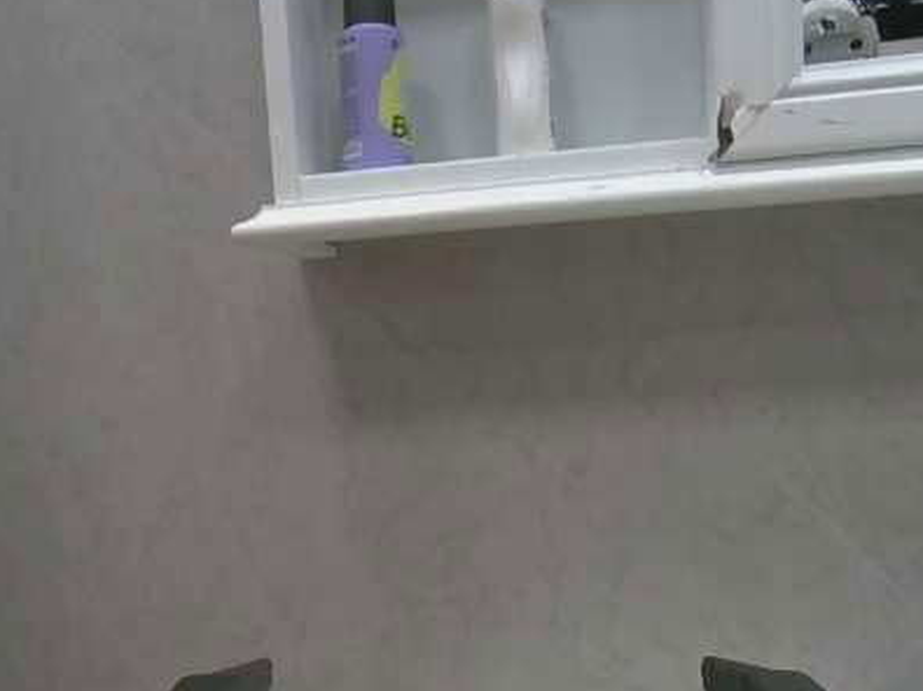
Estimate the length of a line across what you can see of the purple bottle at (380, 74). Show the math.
Physical span ~ 4.0 cm
Opposite edges: (342, 76), (403, 74)
Apparent span = sqrt((403 - 342)**2 + (76 - 74)**2) = 61 px
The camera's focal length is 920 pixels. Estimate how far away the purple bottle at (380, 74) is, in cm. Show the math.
Depth = focal length * physical span / apparent span = 920 * 4.0 / 61 = 60.3 cm
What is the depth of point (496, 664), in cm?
70.5
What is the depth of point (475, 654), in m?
0.708
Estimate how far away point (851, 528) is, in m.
0.642
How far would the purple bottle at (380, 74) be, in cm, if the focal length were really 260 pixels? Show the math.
Depth = focal length * physical span / apparent span = 260 * 4.0 / 61 = 17.0 cm
